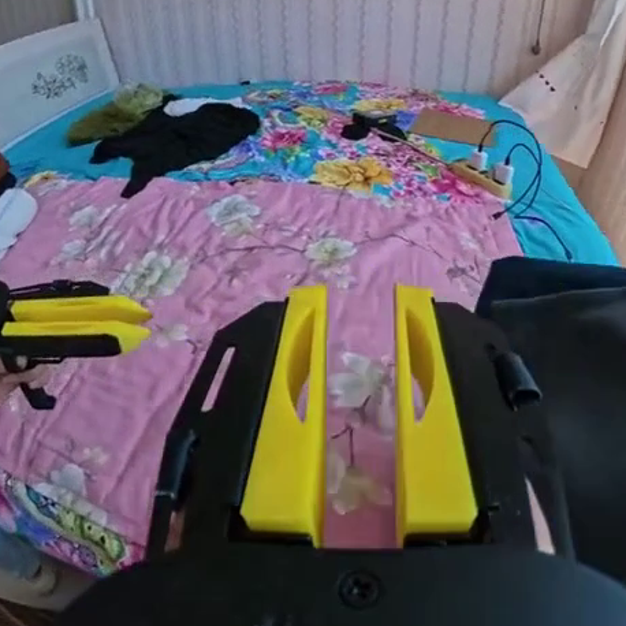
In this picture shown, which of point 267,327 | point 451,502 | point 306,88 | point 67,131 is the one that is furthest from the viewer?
point 306,88

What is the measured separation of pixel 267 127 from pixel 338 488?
107.5cm

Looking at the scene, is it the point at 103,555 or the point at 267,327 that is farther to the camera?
the point at 103,555

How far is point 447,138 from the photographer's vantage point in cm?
103.9

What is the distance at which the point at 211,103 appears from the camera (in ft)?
4.16

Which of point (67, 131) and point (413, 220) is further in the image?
point (67, 131)

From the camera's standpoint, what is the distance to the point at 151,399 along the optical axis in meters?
0.47

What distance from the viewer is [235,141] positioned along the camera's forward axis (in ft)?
3.44

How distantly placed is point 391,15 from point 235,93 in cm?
73.7

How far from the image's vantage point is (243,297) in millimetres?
596

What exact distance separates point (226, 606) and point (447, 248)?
26.77 inches

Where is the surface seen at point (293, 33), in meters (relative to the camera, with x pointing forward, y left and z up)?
(1.408, 0.121, 1.212)

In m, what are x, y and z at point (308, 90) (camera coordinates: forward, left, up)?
(1.420, 0.040, 0.910)

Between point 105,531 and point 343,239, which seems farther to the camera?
point 343,239

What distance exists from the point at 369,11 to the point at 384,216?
1.19 m

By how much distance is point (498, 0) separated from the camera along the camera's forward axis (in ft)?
3.62

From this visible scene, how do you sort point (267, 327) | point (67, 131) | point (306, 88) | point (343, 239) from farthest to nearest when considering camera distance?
point (306, 88)
point (67, 131)
point (343, 239)
point (267, 327)

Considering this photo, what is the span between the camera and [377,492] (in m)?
0.38

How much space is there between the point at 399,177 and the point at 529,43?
1110mm

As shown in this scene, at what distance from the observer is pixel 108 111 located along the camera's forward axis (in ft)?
4.03

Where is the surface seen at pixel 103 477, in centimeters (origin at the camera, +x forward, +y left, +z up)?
(40.3, 25.4, -19.6)

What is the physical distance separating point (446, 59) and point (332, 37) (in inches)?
19.83

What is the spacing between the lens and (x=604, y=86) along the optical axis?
3.513ft
